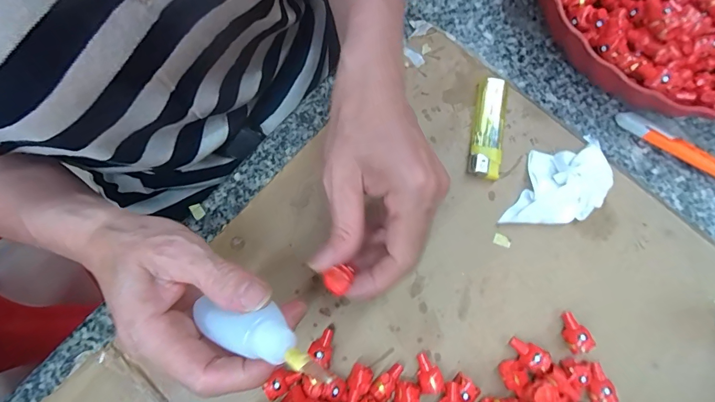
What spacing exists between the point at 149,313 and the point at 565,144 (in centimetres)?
29.9

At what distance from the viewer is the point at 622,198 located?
0.284 metres

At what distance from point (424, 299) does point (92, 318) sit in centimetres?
23.6

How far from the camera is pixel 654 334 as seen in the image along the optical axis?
0.268 meters

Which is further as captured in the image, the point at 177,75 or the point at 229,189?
the point at 229,189

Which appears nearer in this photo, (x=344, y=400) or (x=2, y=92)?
(x=2, y=92)

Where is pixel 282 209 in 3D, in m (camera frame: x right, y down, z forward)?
(-0.057, 0.006, 0.283)

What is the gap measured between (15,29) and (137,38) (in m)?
0.049

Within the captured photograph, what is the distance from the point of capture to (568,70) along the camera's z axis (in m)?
0.315

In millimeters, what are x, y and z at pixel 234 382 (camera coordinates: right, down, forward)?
(-56, 83, 172)

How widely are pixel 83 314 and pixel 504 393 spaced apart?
2.471ft

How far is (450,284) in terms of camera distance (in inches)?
10.68

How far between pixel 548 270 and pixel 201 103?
0.279m

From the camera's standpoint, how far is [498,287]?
27.3cm

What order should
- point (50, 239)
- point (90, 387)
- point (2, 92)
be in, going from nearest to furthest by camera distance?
point (2, 92), point (50, 239), point (90, 387)

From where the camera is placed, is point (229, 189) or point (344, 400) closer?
point (344, 400)

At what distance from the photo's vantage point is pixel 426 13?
324mm

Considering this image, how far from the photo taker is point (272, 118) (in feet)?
1.224

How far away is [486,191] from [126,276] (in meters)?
0.239

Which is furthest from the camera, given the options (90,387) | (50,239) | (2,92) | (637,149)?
(637,149)

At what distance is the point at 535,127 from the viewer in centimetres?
29.5

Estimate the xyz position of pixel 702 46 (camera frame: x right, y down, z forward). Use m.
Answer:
(0.246, -0.110, 0.269)

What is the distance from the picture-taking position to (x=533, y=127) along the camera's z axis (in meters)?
0.295
